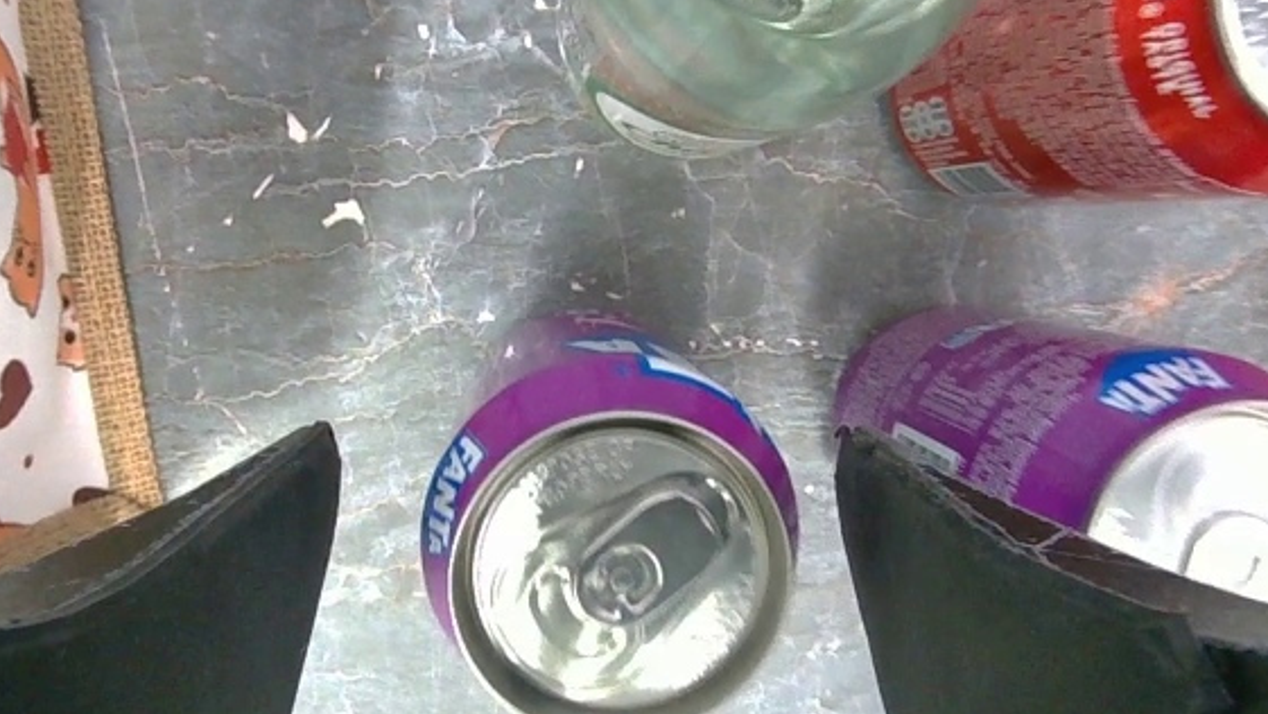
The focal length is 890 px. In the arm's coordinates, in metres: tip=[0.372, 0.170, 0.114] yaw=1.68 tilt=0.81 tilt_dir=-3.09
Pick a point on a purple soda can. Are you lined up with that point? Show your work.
Purple soda can: at (609, 518)
Spot straight below the gripper: (585, 457)
Error right in the image: about 0.003 m
Error up in the image: about -0.006 m
Image right, in the arm's axes = (cos(yaw), sin(yaw)) = (cos(1.68), sin(1.68)) = (-0.109, 0.994)
Image up, in the arm's axes = (-sin(yaw), cos(yaw)) = (-0.994, -0.109)
Move = error right * image right + error up * image up = 0.003 * (-0.109, 0.994) + (-0.006) * (-0.994, -0.109) = (0.006, 0.004) m
Goal = tip + move = (0.372, 0.170) + (0.006, 0.004) = (0.378, 0.174) m
Distance to move = sqrt(0.006^2 + 0.004^2) = 0.007 m
Lined up (within 0.02 m)? 0.007 < 0.02, so yes
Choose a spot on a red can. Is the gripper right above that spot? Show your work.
Red can: at (1135, 55)
Spot straight below the gripper: (585, 457)
Error right in the image: about 0.089 m
Error up in the image: about 0.066 m
Image right, in the arm's axes = (cos(yaw), sin(yaw)) = (cos(1.68), sin(1.68)) = (-0.109, 0.994)
Image up, in the arm's axes = (-sin(yaw), cos(yaw)) = (-0.994, -0.109)
Move = error right * image right + error up * image up = 0.089 * (-0.109, 0.994) + 0.066 * (-0.994, -0.109) = (-0.075, 0.081) m
Goal = tip + move = (0.372, 0.170) + (-0.075, 0.081) = (0.297, 0.251) m
Distance to move = sqrt((-0.075)^2 + 0.081^2) = 0.110 m
Lined up (within 0.02 m)? 0.110 >= 0.02, so no
